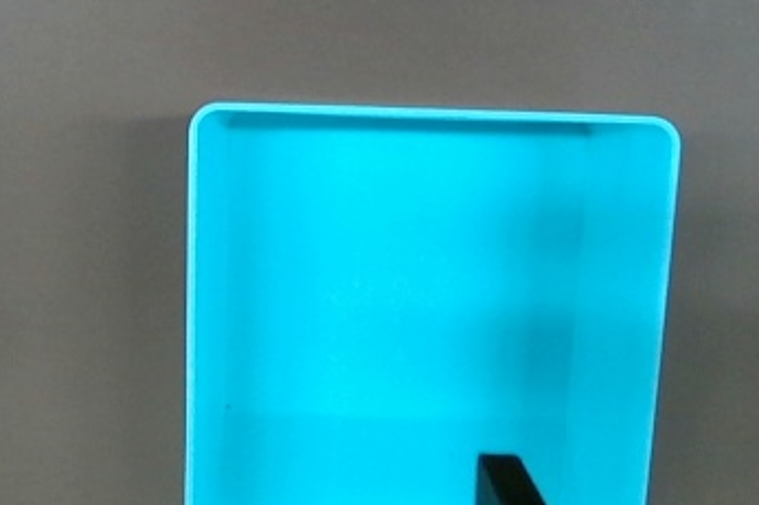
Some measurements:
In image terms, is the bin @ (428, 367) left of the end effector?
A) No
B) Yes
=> A)
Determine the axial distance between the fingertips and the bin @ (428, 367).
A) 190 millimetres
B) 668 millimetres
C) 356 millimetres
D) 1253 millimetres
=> C)
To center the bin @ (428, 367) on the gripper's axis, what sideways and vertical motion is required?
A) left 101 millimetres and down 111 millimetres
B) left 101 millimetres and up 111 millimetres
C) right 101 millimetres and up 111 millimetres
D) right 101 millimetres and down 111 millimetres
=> D)
